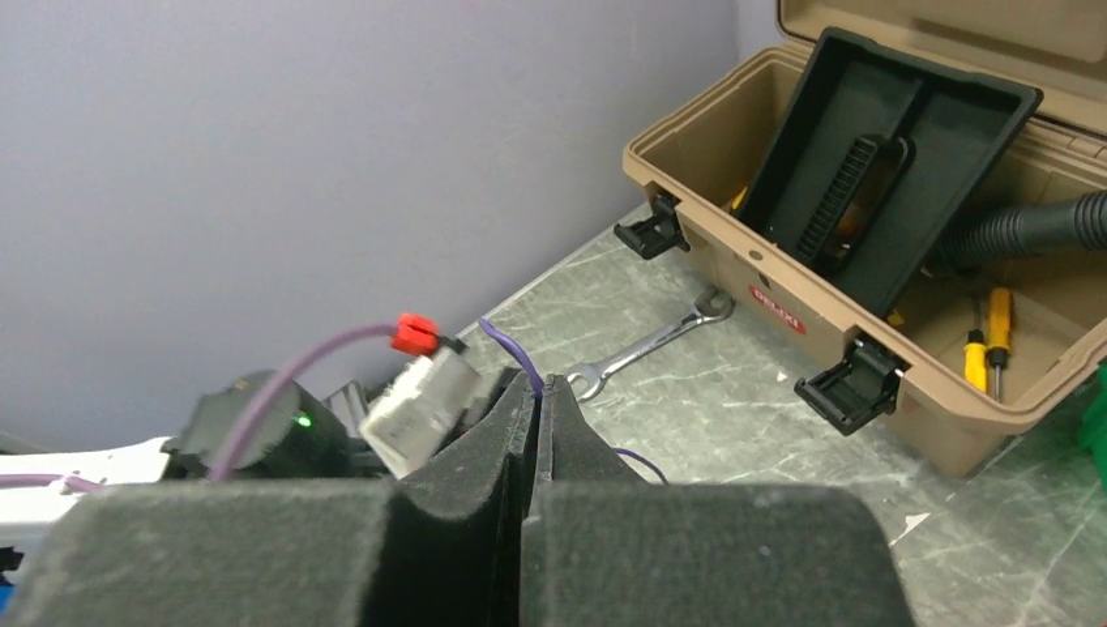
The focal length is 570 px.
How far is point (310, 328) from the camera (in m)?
0.71
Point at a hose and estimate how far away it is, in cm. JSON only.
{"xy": [1020, 231], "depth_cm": 45.7}
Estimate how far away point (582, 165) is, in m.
0.78
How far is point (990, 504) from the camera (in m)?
0.48
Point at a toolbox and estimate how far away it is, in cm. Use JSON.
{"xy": [739, 231], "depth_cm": 51.3}
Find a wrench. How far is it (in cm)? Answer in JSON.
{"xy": [705, 314], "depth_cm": 67.8}
